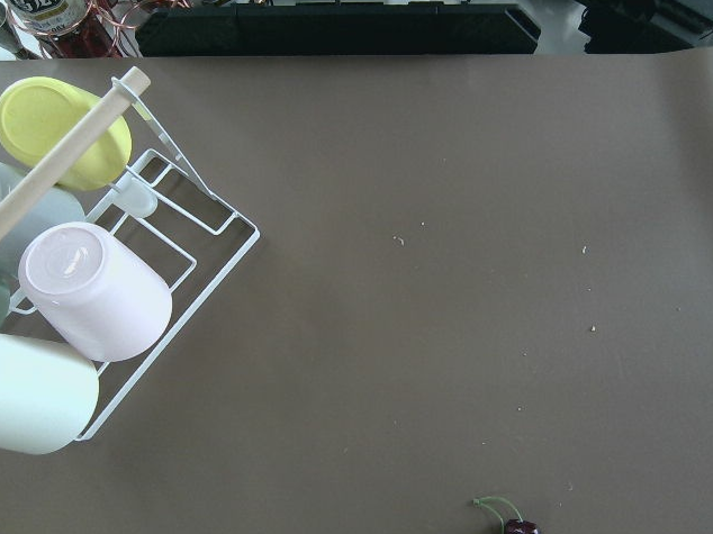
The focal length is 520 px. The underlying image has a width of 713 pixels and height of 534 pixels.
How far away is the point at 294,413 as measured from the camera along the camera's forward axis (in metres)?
0.43

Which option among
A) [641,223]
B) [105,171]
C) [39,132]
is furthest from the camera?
[641,223]

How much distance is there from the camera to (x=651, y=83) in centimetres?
51.3

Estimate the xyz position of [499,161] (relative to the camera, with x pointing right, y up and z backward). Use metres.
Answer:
(0.135, 0.099, -0.492)

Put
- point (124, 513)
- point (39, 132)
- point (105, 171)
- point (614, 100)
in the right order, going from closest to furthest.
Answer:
1. point (39, 132)
2. point (105, 171)
3. point (124, 513)
4. point (614, 100)

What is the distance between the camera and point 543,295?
46.1cm

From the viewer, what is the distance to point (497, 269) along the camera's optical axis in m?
0.47

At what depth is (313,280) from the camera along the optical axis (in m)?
0.46

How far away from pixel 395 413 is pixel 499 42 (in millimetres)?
367

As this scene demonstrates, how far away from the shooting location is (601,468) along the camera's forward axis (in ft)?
1.40

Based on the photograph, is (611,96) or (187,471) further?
(611,96)

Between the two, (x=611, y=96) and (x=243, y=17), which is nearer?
(x=243, y=17)

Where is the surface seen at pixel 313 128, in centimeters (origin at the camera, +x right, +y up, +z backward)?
(-4.1, 13.2, -49.9)

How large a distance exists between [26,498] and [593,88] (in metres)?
0.62

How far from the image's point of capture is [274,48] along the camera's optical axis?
515mm

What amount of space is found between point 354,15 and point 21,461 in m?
0.48

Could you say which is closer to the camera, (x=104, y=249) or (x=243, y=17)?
(x=104, y=249)

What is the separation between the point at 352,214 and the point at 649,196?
276mm

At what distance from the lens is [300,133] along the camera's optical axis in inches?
19.60

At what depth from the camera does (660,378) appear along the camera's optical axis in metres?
0.44

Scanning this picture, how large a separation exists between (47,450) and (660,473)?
45.9 cm

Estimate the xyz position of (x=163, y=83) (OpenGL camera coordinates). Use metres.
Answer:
(-0.188, 0.179, -0.510)

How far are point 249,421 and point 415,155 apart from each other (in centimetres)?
28.0
